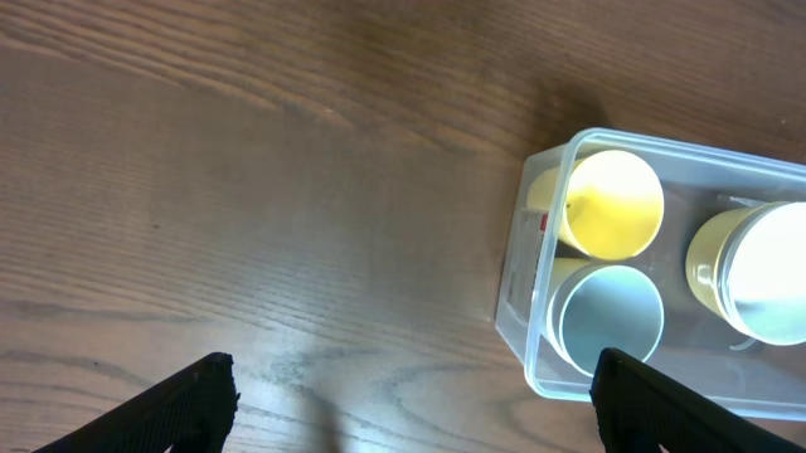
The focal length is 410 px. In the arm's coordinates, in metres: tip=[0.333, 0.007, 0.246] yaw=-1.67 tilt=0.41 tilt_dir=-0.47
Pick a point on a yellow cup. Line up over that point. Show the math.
Yellow cup: pixel (613, 199)
Spot straight below the gripper: (357, 242)
Error right in the picture ≈ 0.197 m
Error up in the picture ≈ 0.040 m
Picture right, in the arm's axes = (cos(yaw), sin(yaw)) = (cos(-1.67), sin(-1.67)) = (-0.099, -0.995)
Picture up, in the arm's axes = (-sin(yaw), cos(yaw)) = (0.995, -0.099)
Move = error right · picture right + error up · picture up = 0.197 · (-0.099, -0.995) + 0.040 · (0.995, -0.099) = (0.020, -0.200) m
Goal = tip + move = (0.333, 0.007) + (0.020, -0.200) = (0.353, -0.193) m
Length of the move = √(0.020² + (-0.200)²) = 0.201 m
Lined up to begin with (within 0.02 m)? 0.201 ≥ 0.02, so no
